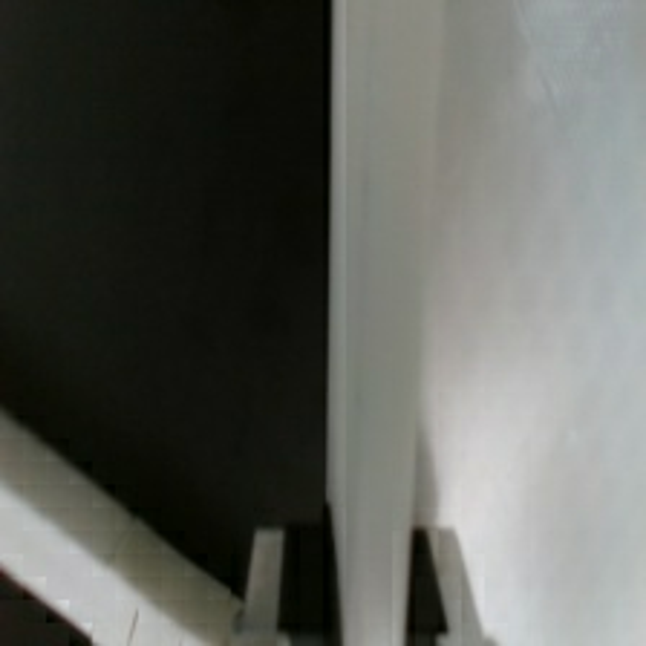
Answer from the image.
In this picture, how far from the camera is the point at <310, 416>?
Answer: Looks like 214 mm.
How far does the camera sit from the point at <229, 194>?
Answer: Somewhere near 204 mm.
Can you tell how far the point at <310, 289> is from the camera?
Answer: Estimated at 209 mm.
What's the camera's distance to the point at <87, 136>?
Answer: About 202 mm from the camera.
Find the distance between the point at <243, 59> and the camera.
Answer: The depth is 199 mm.
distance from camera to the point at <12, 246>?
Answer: It's about 207 mm away.
